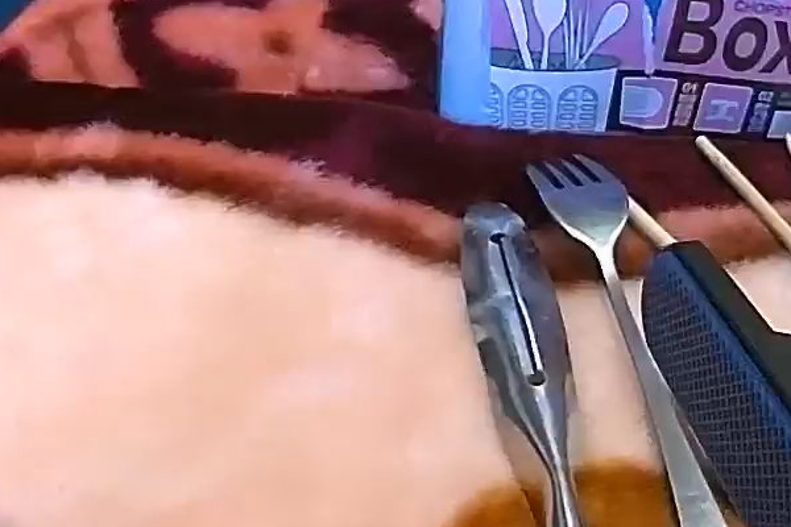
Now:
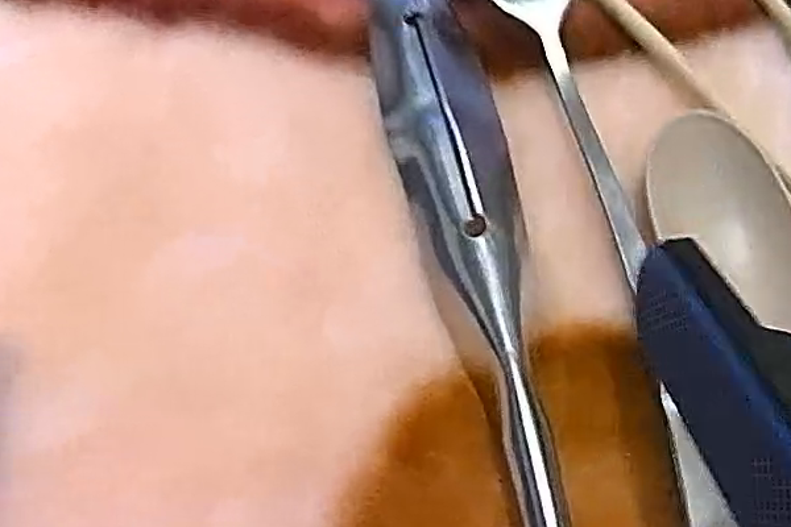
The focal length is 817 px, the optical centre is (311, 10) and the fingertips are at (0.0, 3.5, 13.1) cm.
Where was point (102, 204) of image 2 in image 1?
[234, 344]
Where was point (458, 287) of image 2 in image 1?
[518, 423]
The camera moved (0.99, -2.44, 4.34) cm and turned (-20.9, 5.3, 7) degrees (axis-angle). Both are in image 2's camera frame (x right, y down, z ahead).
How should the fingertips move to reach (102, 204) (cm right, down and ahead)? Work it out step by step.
Same point in image 1: (234, 344)
Lens distortion: too large to triangulate
Depth by eye ≈ 14.6 cm
Right of the camera ≈ -3.9 cm
Down from the camera ≈ 3.6 cm
Offset = (right, down, depth) - fingertips = (-3.9, 3.6, 14.6) - (0.0, 3.5, 13.1) = (-3.9, 0.1, 1.5) cm
Would the fingertips close on that exact spot? maybe
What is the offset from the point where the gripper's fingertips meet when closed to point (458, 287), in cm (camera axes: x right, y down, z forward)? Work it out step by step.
Same point in image 1: (518, 423)
Lens distortion: too large to triangulate
Depth by eye ≈ 12.9 cm
Right of the camera ≈ 2.4 cm
Down from the camera ≈ 4.6 cm
Offset = (right, down, depth) - fingertips = (2.4, 4.6, 12.9) - (0.0, 3.5, 13.1) = (2.4, 1.1, -0.2) cm
Would the fingertips close on that exact spot? maybe
